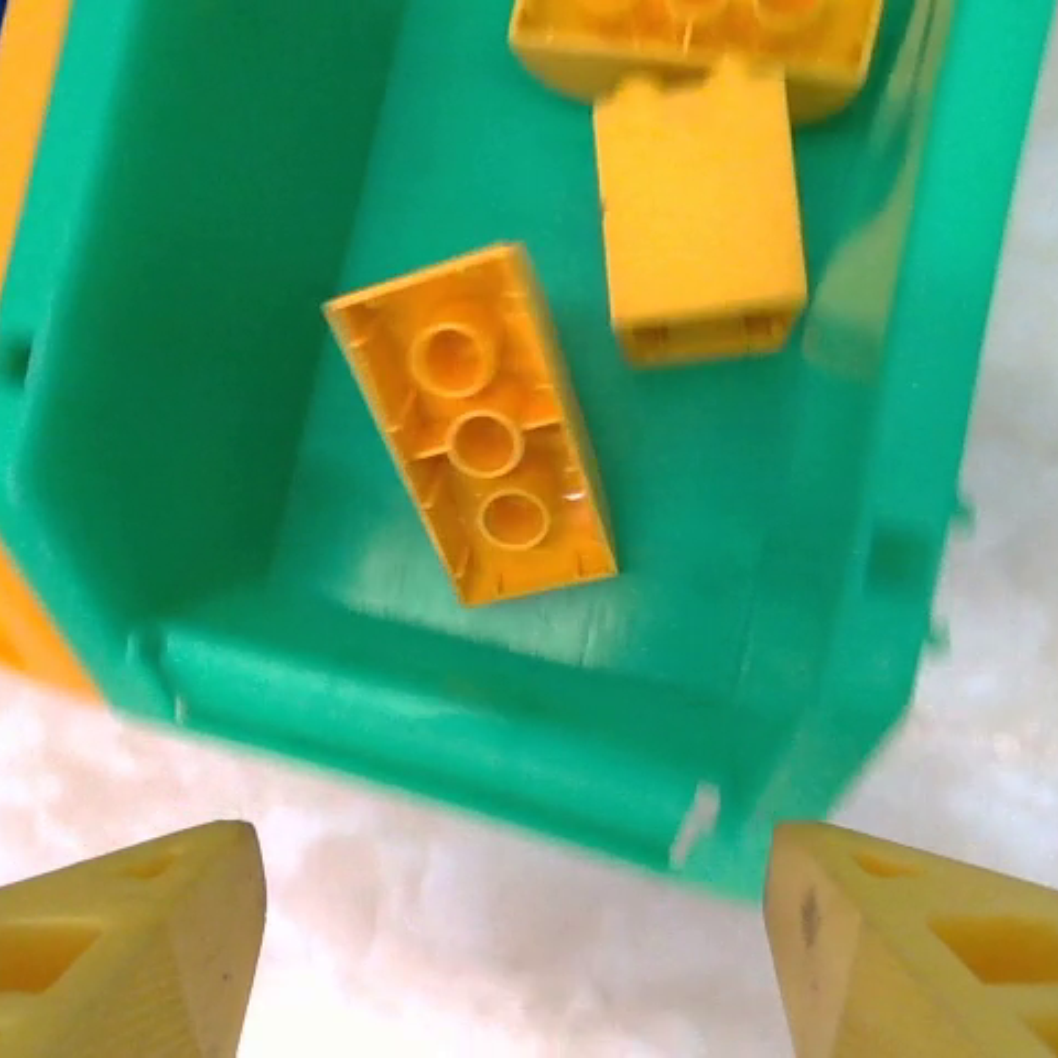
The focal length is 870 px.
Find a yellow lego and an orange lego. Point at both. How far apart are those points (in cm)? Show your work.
Yellow lego: at (448, 342), depth ~ 14.3 cm
Orange lego: at (580, 45), depth ~ 15.6 cm
Difference in the image plane ~ 6.2 cm
Depth difference = 15.6 - 14.3 = 1.3 cm
Straight-line distance = sqrt(difference in the image plane**2 + depth difference**2) = sqrt(6.2**2 + 1.3**2) = 6.3 cm
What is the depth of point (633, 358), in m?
0.171
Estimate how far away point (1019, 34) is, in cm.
9.3
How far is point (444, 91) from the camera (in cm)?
18.4
